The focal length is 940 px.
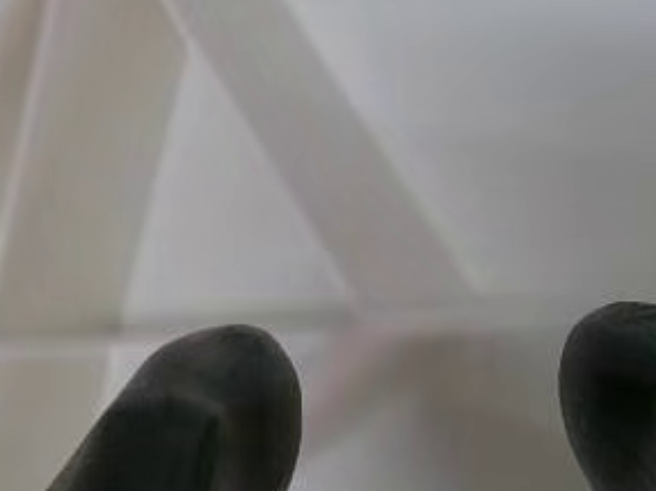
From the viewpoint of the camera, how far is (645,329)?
0.286 feet

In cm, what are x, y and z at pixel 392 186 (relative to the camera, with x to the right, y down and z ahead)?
(0.9, -0.8, 12.9)

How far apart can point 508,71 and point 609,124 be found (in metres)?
0.016

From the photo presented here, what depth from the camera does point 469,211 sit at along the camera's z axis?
122 mm

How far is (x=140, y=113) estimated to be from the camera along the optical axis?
0.152 metres

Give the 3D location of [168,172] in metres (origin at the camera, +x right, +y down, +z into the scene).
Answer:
(-0.025, -0.012, 0.151)

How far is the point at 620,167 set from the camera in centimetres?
11.0

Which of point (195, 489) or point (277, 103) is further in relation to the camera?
point (277, 103)

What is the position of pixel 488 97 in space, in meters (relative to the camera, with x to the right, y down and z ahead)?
(0.021, -0.020, 0.121)

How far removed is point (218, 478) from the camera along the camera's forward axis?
2.72 inches

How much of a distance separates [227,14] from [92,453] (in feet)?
0.277

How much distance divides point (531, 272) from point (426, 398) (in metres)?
0.021

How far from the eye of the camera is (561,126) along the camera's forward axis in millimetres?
115

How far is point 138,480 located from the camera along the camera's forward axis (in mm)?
68

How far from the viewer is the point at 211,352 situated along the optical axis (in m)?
0.092

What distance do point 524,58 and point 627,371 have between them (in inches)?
1.94

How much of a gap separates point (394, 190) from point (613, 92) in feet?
0.108

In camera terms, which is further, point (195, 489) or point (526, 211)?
point (526, 211)

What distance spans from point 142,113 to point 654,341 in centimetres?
9.5

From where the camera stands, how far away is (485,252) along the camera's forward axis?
4.71 inches
